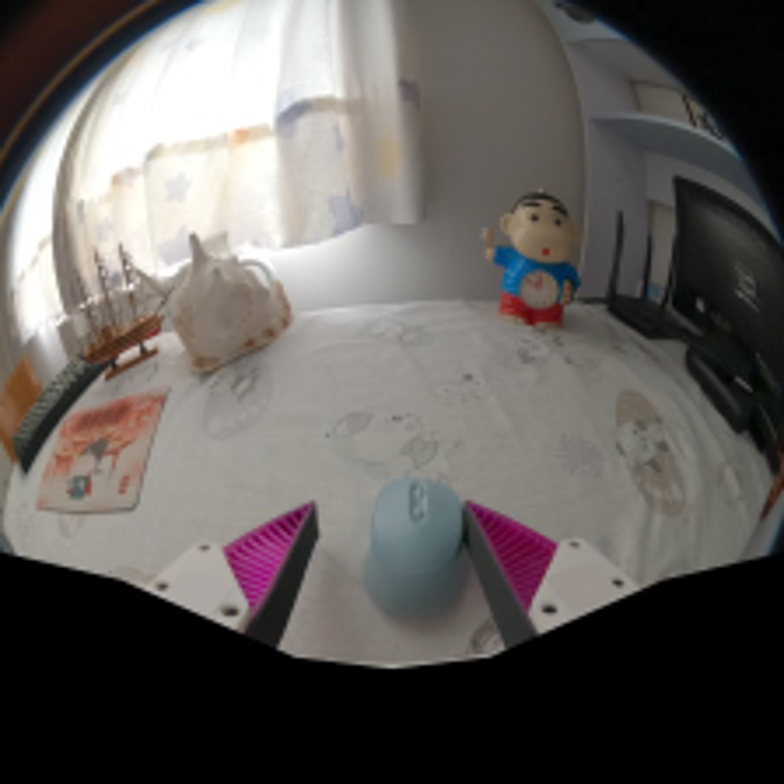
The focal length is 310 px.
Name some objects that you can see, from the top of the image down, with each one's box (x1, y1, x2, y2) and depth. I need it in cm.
1. cartoon boy figurine: [483, 189, 581, 329]; 40.2 cm
2. white conch shell: [172, 234, 290, 371]; 34.8 cm

